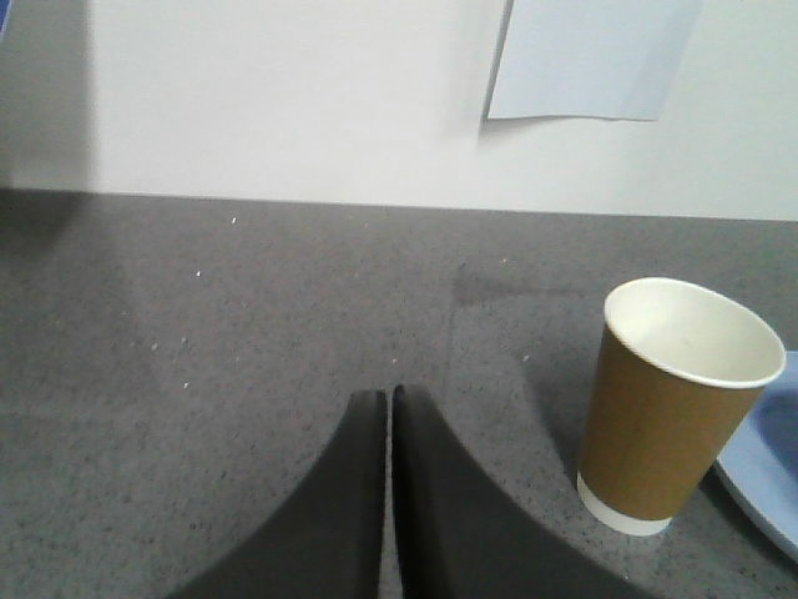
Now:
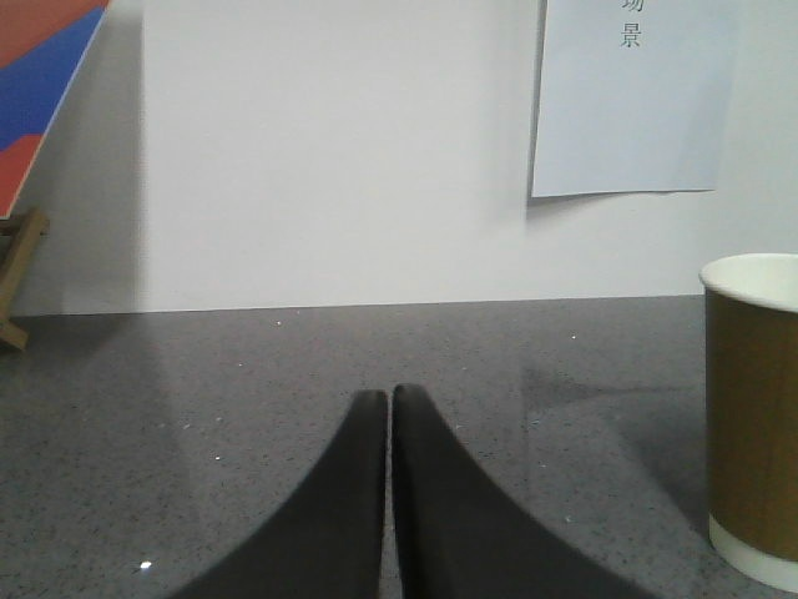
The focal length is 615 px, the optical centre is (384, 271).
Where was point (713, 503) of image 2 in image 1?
[582, 462]
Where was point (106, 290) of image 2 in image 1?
[55, 168]
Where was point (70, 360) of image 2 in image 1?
[30, 254]
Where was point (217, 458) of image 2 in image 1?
[185, 385]
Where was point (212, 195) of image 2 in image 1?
[164, 81]
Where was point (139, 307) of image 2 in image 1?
[90, 187]
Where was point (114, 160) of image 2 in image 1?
[56, 36]
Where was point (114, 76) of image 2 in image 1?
out of view
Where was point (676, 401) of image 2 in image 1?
[577, 343]
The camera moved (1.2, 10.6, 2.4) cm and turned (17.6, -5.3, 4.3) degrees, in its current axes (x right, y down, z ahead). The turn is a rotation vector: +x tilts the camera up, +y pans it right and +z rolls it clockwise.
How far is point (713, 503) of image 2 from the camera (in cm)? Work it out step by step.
Match in image 1: (582, 462)
Lens distortion: small
Corrected for the turn = (582, 462) rotated by (-17.6, 5.3, -4.3) degrees = (711, 690)
Parallax in y = 690 − 503 = 187 px
Pixels from centre = 690 − 271 = 419 px
Depth = (focal length × move down − pixels from centre × move ahead) ÷ parallax = (615 × 10.6 − 419 × 2.4) ÷ 187 = (6519 − 1005.6) ÷ 187 = 5513.4 ÷ 187 = 29.5 cm
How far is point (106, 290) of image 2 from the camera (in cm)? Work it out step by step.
Match in image 1: (55, 168)
Lens distortion: small
Corrected for the turn = (55, 168) rotated by (-17.6, 5.3, -4.3) degrees = (125, 381)
Parallax in y = 381 − 290 = 91 px
Pixels from centre = 381 − 271 = 110 px
Depth = (focal length × move down − pixels from centre × move ahead) ÷ parallax = (615 × 10.6 − 110 × 2.4) ÷ 91 = (6519 − 264) ÷ 91 = 6255 ÷ 91 = 68.7 cm
